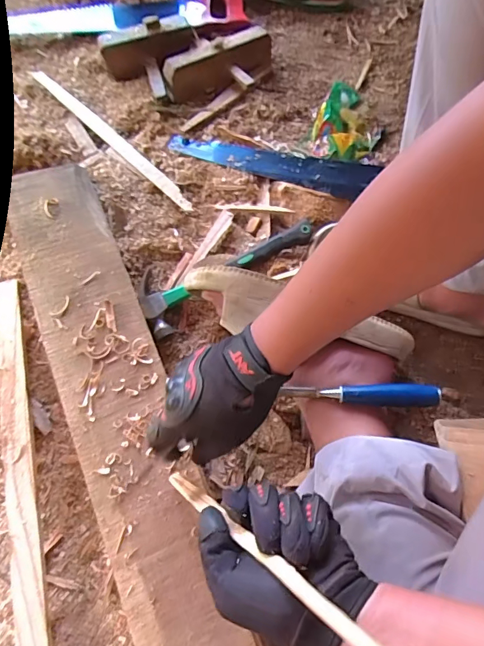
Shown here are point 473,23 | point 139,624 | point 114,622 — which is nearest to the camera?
point 473,23

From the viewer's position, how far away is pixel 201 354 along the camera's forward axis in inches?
16.42

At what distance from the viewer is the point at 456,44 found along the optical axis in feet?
1.239

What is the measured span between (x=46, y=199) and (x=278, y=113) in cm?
39.2

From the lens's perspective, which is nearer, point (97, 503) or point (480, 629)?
point (480, 629)

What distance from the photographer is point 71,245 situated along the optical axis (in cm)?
56.2

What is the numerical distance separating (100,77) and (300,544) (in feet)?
2.469

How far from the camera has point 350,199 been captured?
2.154ft

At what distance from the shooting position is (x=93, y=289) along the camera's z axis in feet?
1.782

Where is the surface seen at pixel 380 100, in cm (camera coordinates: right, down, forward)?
(23.8, -38.1, 73.1)

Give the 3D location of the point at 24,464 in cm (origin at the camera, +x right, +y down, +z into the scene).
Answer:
(-26.1, 17.0, 51.6)

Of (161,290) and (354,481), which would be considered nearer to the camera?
(354,481)

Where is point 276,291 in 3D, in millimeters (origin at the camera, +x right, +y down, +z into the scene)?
(39, -36, 485)

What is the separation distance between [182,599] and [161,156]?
1.941ft

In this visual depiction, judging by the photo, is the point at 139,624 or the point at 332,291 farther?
the point at 139,624

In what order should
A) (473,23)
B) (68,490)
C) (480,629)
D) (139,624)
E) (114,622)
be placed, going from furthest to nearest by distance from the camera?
(68,490) > (114,622) > (139,624) > (473,23) > (480,629)

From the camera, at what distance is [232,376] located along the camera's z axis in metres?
0.375

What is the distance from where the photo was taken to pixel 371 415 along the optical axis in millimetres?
486

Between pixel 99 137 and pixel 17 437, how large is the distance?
0.458 m

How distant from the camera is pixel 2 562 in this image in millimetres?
506

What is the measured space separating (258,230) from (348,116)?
26.4 centimetres

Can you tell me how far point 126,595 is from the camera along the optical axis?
17.06 inches

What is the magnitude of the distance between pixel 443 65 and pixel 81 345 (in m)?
0.482
